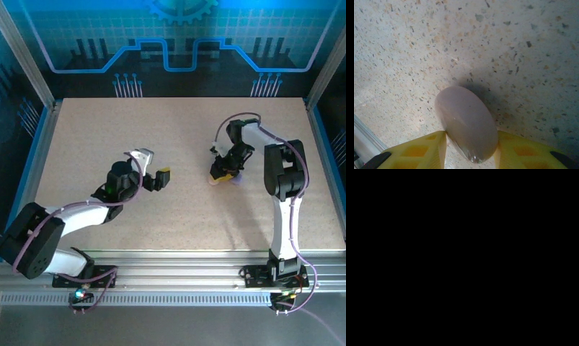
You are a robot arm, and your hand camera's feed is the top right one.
To bring the fingertips to the greyish-lilac case located at <466, 121>, the gripper must move 1 millimetre left, 27 millimetres up and 15 millimetres back.
